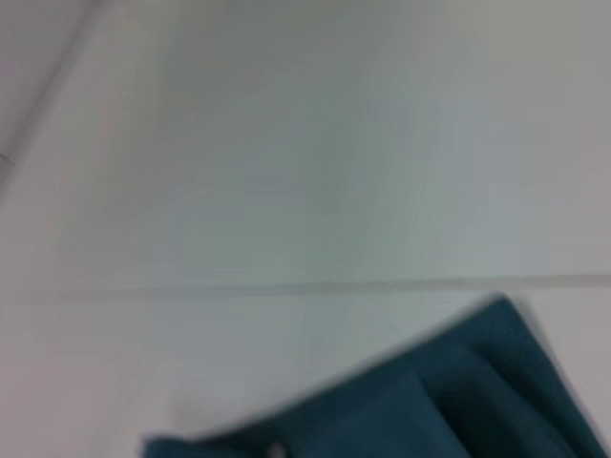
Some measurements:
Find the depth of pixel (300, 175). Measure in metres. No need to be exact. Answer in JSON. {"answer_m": 0.59}
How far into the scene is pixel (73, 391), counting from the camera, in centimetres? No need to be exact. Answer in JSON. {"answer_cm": 58}
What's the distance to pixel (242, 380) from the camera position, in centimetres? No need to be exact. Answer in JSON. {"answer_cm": 48}
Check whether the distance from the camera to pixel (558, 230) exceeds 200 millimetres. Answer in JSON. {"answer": true}
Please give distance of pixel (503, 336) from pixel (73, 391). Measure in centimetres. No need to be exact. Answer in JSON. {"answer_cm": 42}
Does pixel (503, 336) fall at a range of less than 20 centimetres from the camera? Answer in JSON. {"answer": false}
